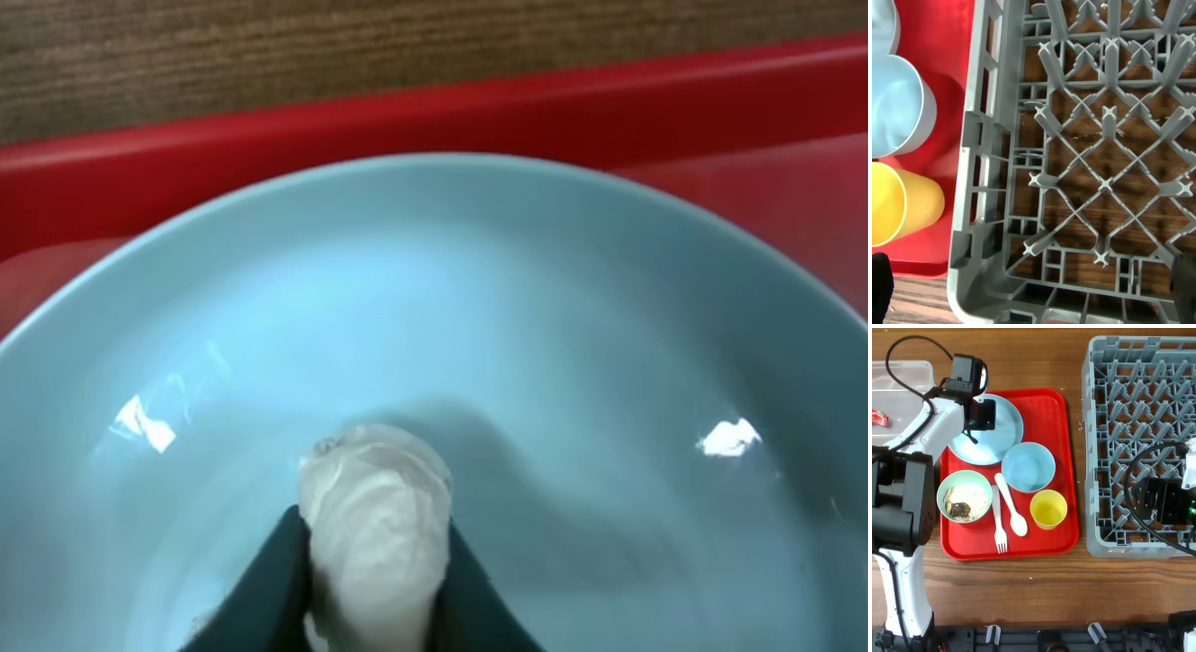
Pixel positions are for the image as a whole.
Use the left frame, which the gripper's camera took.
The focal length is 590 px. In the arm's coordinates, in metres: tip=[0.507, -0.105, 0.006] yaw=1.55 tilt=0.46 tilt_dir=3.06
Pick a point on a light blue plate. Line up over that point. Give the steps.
Light blue plate: at (552, 311)
Going straight down, the gripper lands at: (366, 536)
Offset right in the picture ~ 0.032 m
Offset up in the picture ~ 0.037 m
Picture right, in the arm's axes = (cos(yaw), sin(yaw)) = (cos(1.55), sin(1.55)) = (0.021, 1.000)
Picture up, in the arm's axes = (-sin(yaw), cos(yaw)) = (-1.000, 0.021)
Move = offset right * picture right + offset up * picture up = 0.032 * (0.021, 1.000) + 0.037 * (-1.000, 0.021) = (-0.036, 0.033) m
Goal = tip + move = (0.507, -0.105) + (-0.036, 0.033) = (0.471, -0.072) m
Distance to move = sqrt((-0.036)**2 + 0.033**2) = 0.049 m
Lined up before the move (within 0.02 m)? 0.049 >= 0.02, so no
